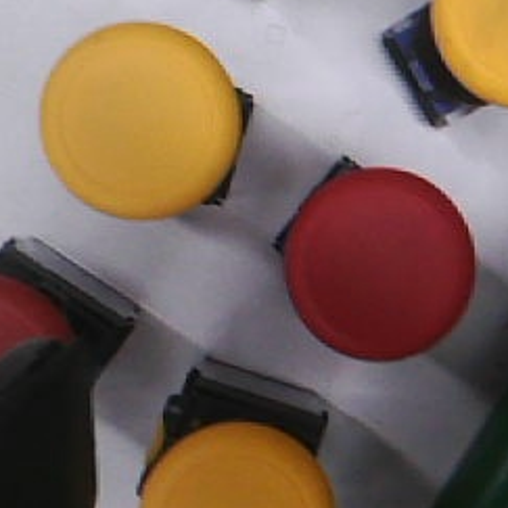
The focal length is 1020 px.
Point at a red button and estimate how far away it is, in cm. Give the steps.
Pixel: (381, 266)
Edges: (380, 168), (380, 358)
Apparent span = 358 - 168 = 190 px
True span: about 3.8 cm
Depth = focal length * true span / apparent span = 1020 * 3.8 / 190 = 20.4 cm
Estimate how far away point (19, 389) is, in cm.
9.6
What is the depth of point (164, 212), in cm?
20.0
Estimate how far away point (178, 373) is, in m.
0.272
